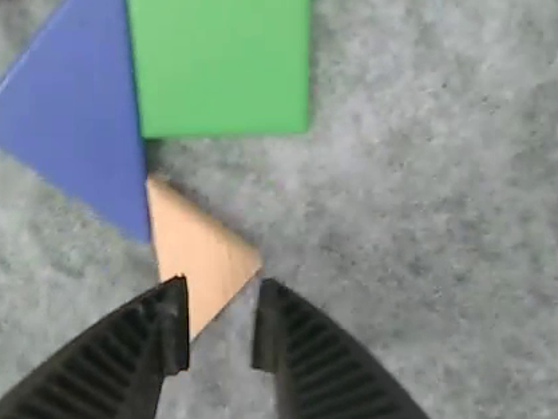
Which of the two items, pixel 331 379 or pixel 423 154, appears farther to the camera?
pixel 423 154

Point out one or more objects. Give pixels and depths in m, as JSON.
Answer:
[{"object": "small tan triangle", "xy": [197, 248], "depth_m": 0.140}, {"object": "dark blue triangle", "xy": [76, 114], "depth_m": 0.122}]

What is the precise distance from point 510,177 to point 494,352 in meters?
0.050

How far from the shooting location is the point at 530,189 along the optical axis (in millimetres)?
148

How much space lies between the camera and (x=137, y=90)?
0.406 ft

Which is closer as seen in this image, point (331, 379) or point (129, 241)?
point (331, 379)

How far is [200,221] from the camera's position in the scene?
0.453ft

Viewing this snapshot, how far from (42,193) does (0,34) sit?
0.036m

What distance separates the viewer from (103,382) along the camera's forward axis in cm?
9.6

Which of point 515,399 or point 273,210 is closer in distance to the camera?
point 273,210

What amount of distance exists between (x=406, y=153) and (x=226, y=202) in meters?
0.042

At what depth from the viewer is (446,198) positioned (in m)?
0.148

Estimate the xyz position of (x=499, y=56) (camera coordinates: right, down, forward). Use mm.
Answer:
(46, -32, 133)

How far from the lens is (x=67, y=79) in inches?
4.67

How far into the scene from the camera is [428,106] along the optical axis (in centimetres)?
13.7

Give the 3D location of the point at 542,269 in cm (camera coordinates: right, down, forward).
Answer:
(6.4, 1.5, 15.8)

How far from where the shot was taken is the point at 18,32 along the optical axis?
12.0 cm

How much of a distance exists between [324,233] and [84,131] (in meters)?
0.061
